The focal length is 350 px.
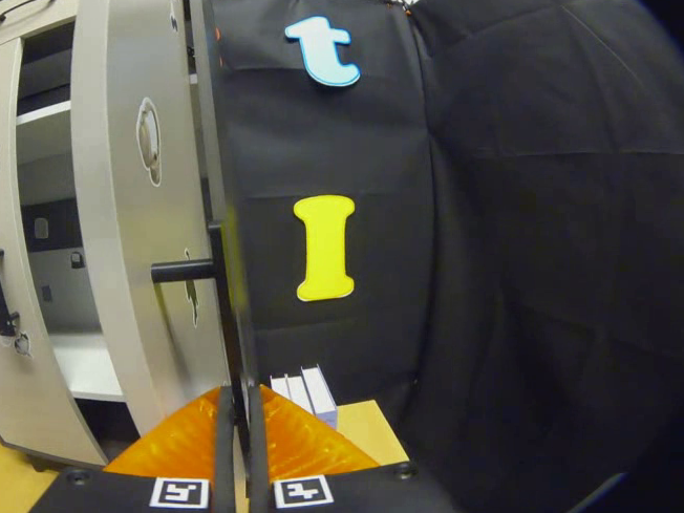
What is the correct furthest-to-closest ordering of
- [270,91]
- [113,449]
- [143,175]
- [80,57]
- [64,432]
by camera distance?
[270,91], [113,449], [64,432], [143,175], [80,57]

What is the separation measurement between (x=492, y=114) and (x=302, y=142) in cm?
55.0

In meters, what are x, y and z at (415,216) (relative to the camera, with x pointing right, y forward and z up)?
(0.230, 1.000, 0.131)

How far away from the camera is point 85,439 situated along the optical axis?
351mm

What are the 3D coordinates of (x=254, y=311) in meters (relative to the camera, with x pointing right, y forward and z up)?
(-0.235, 0.889, -0.173)

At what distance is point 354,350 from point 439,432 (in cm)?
51.5

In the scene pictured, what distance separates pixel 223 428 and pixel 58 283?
730 millimetres

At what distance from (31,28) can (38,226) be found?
49.9 centimetres

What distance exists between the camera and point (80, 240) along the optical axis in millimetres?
539

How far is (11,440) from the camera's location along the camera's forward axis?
0.970ft

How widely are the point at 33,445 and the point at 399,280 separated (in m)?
1.042

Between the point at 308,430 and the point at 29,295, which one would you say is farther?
the point at 29,295

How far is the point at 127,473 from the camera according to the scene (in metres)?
0.061

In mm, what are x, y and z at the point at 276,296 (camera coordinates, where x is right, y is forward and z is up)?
(-177, 903, -126)

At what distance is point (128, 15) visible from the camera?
9.4 centimetres

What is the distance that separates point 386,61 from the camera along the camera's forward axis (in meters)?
0.892

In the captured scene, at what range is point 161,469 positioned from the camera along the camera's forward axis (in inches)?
2.64

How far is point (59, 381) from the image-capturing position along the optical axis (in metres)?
0.318

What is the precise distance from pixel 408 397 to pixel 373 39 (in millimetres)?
1397

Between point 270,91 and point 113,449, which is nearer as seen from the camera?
point 113,449

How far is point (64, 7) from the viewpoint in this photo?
0.209 m

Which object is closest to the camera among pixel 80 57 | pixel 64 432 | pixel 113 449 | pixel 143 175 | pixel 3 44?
pixel 80 57

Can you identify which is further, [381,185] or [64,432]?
[381,185]
